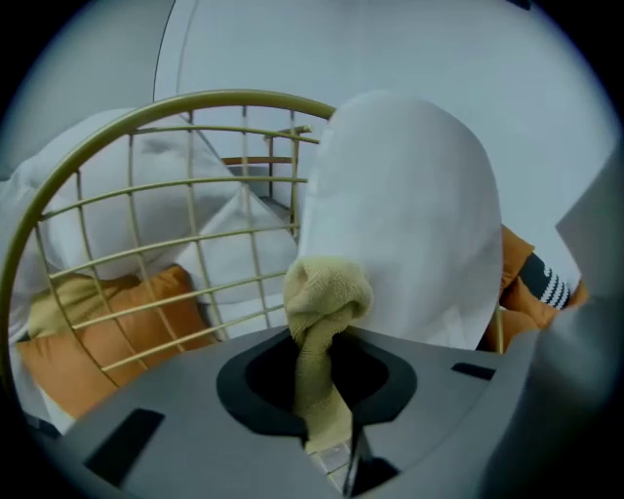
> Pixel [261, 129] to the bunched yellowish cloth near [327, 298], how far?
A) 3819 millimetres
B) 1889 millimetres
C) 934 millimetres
C)
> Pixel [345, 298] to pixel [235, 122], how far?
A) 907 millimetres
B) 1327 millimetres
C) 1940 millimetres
A)
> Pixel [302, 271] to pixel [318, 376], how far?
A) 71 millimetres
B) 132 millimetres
A)
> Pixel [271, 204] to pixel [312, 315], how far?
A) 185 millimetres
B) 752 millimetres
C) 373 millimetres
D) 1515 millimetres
B)
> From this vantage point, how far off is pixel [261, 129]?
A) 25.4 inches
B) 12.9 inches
A)
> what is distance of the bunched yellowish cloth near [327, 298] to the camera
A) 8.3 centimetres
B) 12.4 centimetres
A)
